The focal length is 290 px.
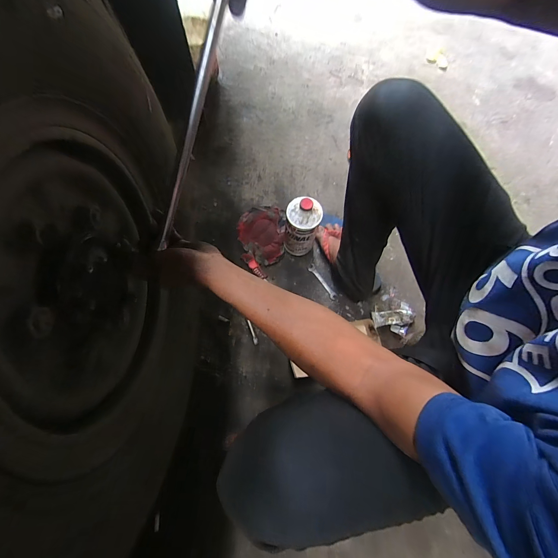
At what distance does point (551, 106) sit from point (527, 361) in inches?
50.87

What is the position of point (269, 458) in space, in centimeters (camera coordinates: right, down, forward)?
(-0.9, 16.2, 25.8)

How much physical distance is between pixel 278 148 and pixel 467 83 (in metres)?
0.790

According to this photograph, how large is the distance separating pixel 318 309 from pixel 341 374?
0.086 metres

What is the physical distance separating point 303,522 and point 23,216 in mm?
388

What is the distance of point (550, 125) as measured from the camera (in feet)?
3.290

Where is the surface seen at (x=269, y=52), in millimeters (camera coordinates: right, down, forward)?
(-35, -847, 1066)

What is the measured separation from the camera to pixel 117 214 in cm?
44.5

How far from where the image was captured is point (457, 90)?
41.66 inches

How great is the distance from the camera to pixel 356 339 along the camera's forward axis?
352mm

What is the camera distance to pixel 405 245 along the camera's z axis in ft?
1.711

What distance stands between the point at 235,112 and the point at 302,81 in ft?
0.908

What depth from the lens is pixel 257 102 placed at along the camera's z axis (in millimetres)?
1000

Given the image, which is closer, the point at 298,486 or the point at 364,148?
the point at 298,486

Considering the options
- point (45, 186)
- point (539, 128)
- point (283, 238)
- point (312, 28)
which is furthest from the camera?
point (312, 28)

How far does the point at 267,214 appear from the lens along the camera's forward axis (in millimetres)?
859

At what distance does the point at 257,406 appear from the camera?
68.7 cm

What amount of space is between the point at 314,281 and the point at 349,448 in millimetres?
558

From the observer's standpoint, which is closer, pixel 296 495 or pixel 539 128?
pixel 296 495

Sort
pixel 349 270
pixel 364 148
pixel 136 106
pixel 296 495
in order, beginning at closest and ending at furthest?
pixel 296 495 < pixel 136 106 < pixel 364 148 < pixel 349 270

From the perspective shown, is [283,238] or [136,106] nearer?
[136,106]

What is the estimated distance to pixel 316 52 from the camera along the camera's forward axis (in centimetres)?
107.4

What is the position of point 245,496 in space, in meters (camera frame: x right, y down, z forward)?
(-0.029, 0.189, 0.248)
